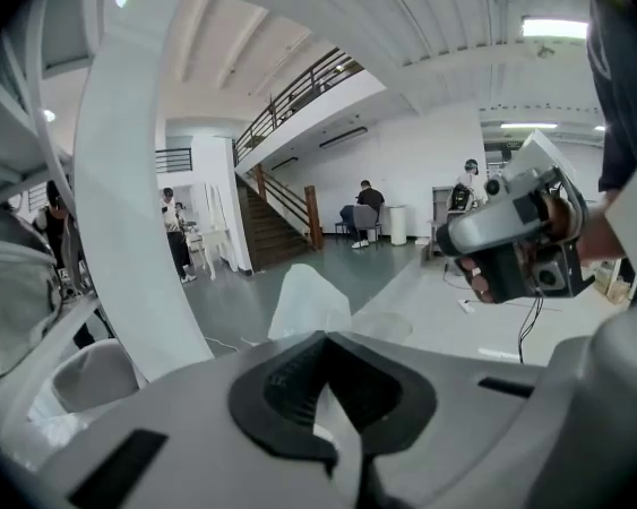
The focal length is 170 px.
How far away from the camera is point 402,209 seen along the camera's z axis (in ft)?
9.273

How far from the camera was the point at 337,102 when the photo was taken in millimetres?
2125

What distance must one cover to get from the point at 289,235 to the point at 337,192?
1.703 metres

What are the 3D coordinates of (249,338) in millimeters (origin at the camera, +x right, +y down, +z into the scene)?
(-524, 639, 1179)

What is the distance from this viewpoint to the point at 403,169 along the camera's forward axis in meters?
2.902

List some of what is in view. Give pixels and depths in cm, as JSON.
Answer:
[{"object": "staircase", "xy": [287, 207], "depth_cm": 377.3}]

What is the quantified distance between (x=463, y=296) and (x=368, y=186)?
2496 millimetres

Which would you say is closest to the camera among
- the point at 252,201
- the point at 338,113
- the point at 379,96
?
the point at 379,96

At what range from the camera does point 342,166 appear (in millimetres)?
3788

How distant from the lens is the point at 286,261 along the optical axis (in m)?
2.906

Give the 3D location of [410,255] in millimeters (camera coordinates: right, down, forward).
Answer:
(1403, 12, 2420)

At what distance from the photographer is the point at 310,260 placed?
2.794m

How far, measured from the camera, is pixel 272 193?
160.58 inches

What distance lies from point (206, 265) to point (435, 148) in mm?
4959

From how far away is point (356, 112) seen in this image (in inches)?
99.31

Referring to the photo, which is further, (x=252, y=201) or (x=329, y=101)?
(x=252, y=201)

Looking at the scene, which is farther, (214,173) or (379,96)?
(214,173)

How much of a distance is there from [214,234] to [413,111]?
4.099 metres
